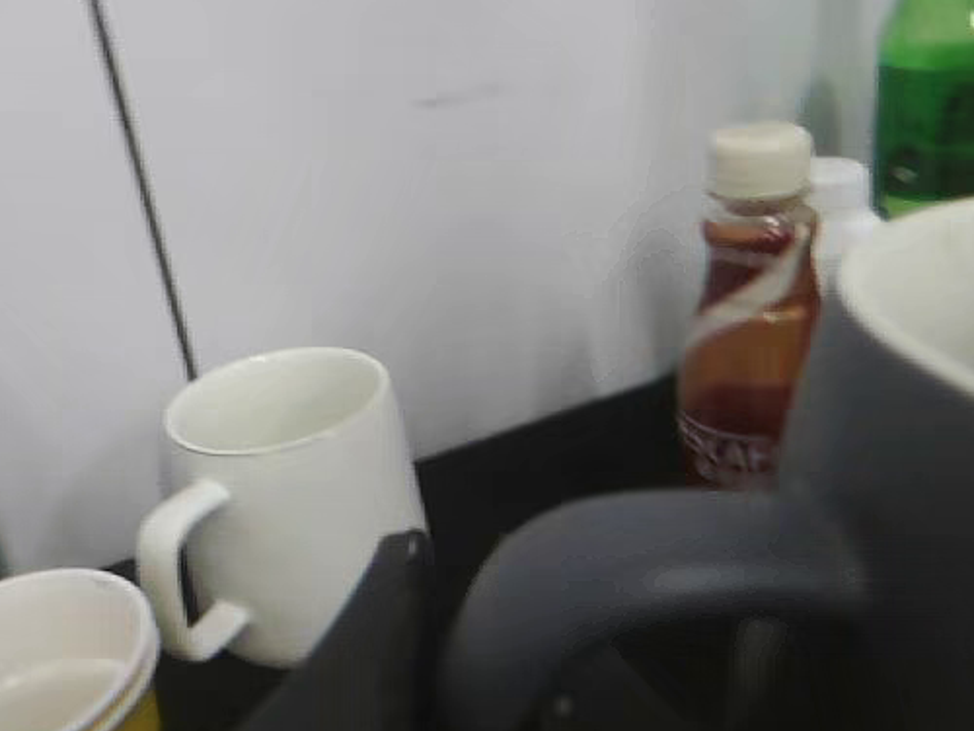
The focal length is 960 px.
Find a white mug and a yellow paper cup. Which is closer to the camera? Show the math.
White mug: at (291, 562), depth ≈ 32.8 cm
Yellow paper cup: at (0, 724), depth ≈ 26.1 cm
Comparison: 26.1 < 32.8
Closer to the camera: yellow paper cup
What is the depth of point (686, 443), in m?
0.35
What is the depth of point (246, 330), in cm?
41.8
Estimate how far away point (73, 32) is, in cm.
35.7
